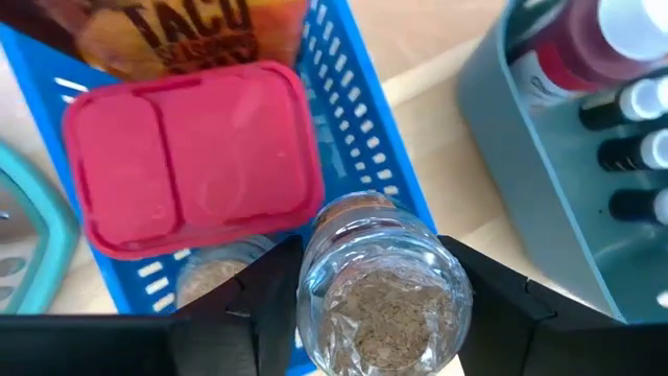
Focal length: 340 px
The width of the red-lidded box is 65 millimetres.
